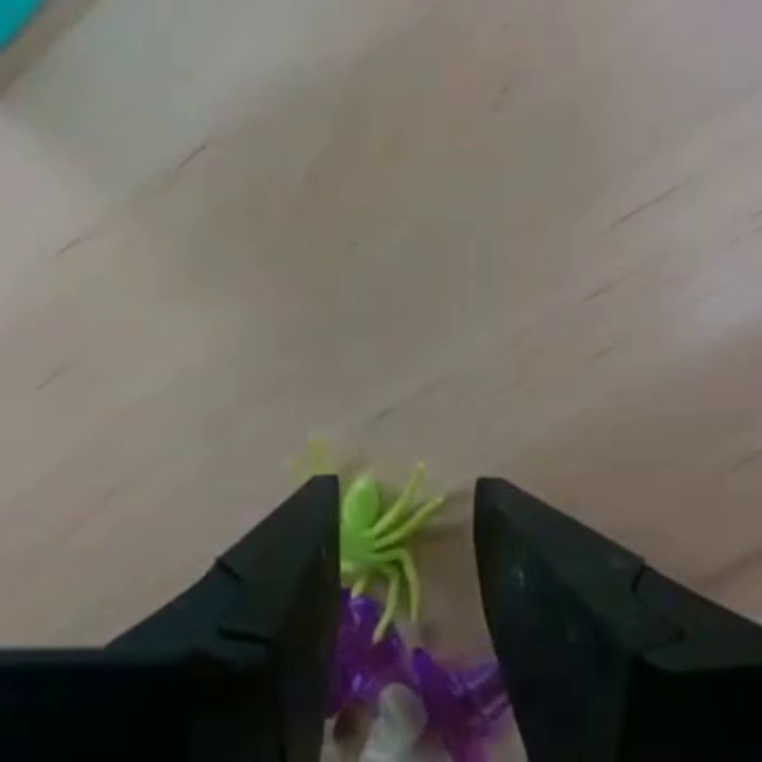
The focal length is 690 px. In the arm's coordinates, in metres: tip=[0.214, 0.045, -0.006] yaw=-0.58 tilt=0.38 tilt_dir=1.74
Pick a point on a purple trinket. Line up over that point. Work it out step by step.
Purple trinket: at (392, 676)
Where the gripper would land: (420, 493)
Gap right in the image ≈ -0.005 m
Gap up in the image ≈ -0.033 m
Image right, in the arm's axes = (cos(yaw), sin(yaw)) = (cos(-0.58), sin(-0.58)) = (0.836, -0.548)
Image up, in the arm's axes = (-sin(yaw), cos(yaw)) = (0.548, 0.836)
Move = gap right × image right + gap up × image up = -0.005 × (0.836, -0.548) + (-0.033) × (0.548, 0.836) = (-0.022, -0.025) m
Target = tip + move = (0.214, 0.045) + (-0.022, -0.025) = (0.192, 0.020) m
Length of the move = √((-0.022)² + (-0.025)²) = 0.033 m
Lined up already (within 0.02 m)? 0.033 ≥ 0.02, so no
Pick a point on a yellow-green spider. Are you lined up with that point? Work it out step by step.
Yellow-green spider: at (379, 528)
Where the gripper would land: (420, 493)
Gap right in the image ≈ -0.007 m
Gap up in the image ≈ -0.006 m
Image right, in the arm's axes = (cos(yaw), sin(yaw)) = (cos(-0.58), sin(-0.58)) = (0.836, -0.548)
Image up, in the arm's axes = (-sin(yaw), cos(yaw)) = (0.548, 0.836)
Move = gap right × image right + gap up × image up = -0.007 × (0.836, -0.548) + (-0.006) × (0.548, 0.836) = (-0.009, -0.001) m
Target = tip + move = (0.214, 0.045) + (-0.009, -0.001) = (0.205, 0.044) m
Length of the move = √((-0.009)² + (-0.001)²) = 0.009 m
Lined up (within 0.02 m)? 0.009 < 0.02, so yes
